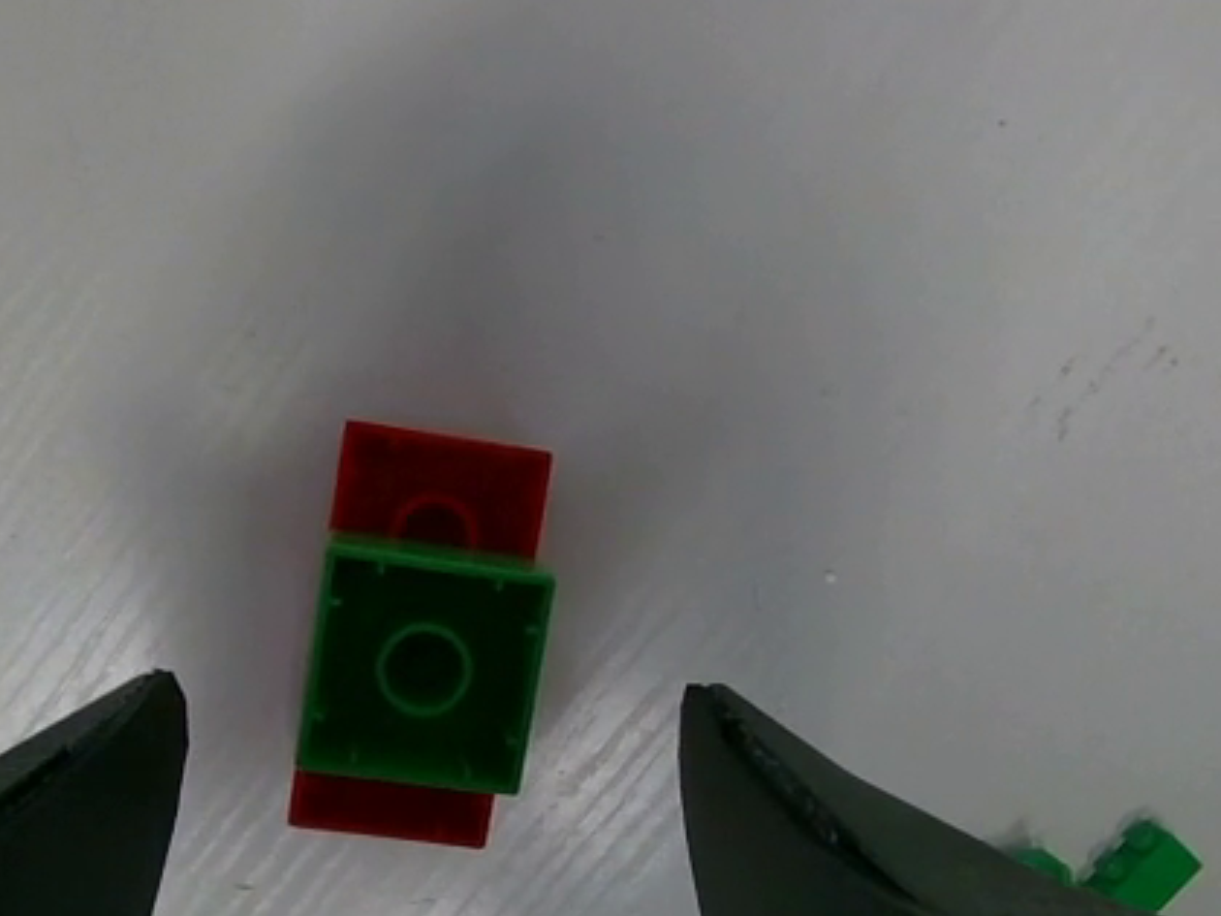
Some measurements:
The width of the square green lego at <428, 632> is 31 millimetres.
